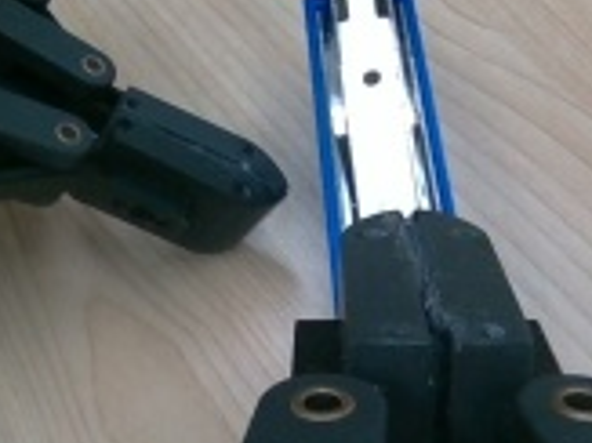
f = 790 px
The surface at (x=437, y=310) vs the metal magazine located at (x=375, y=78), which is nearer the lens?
The surface at (x=437, y=310) is nearer.
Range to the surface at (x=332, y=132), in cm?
The surface at (x=332, y=132) sits about 18.3 centimeters away.
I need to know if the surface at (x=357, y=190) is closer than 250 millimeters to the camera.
yep
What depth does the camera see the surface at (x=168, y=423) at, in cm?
17.1 centimeters, roughly.
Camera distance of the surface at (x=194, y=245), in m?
Its depth is about 0.177 meters.
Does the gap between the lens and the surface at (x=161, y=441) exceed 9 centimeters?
yep
